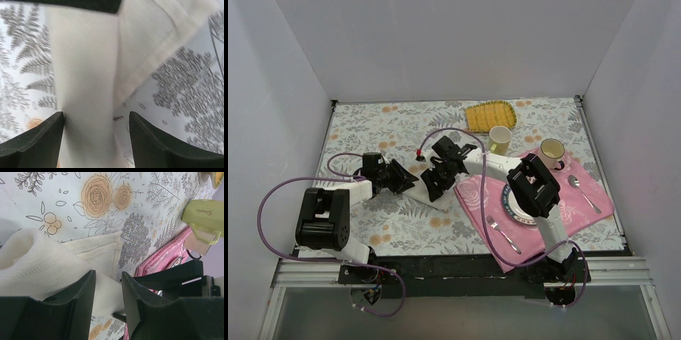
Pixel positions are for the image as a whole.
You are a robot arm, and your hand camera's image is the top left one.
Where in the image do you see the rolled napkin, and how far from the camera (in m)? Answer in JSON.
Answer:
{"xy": [88, 85], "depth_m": 0.138}

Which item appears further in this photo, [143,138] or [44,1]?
[143,138]

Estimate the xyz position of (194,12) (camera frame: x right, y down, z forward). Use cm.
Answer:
(5.1, -4.4, 12.1)

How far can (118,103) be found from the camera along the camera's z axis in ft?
0.517

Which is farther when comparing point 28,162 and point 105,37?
point 105,37

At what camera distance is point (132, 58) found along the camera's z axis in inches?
5.63

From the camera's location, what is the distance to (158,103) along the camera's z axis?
0.145 metres

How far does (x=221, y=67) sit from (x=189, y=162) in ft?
0.303

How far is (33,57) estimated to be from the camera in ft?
0.584

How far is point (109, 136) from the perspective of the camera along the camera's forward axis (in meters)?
0.152

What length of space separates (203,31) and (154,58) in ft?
0.112

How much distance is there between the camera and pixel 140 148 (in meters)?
0.109

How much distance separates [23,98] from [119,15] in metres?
0.138

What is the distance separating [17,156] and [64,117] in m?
0.089

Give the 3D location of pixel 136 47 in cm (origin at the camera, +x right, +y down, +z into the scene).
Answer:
(1.8, -2.7, 14.0)

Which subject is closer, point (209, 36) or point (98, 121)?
point (209, 36)

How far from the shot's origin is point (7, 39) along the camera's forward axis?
184 millimetres

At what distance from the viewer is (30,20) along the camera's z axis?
16.7 cm
